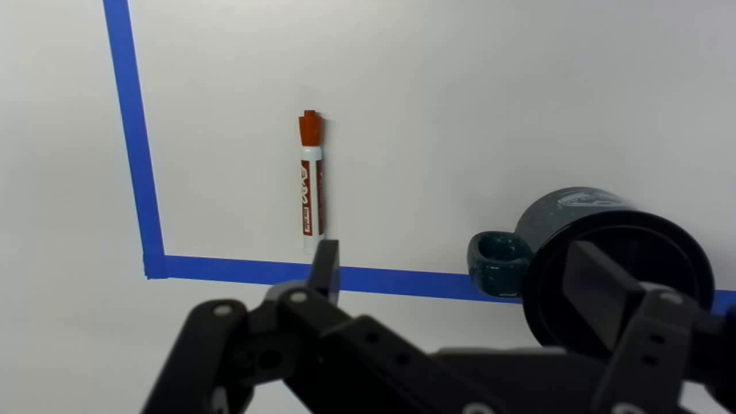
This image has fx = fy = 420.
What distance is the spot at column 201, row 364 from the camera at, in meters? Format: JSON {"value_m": 0.089}
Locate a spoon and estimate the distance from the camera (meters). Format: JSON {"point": null, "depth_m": null}
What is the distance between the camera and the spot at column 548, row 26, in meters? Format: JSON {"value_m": 0.297}
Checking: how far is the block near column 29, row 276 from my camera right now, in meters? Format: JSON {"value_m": null}
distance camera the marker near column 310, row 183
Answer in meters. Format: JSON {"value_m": 0.354}
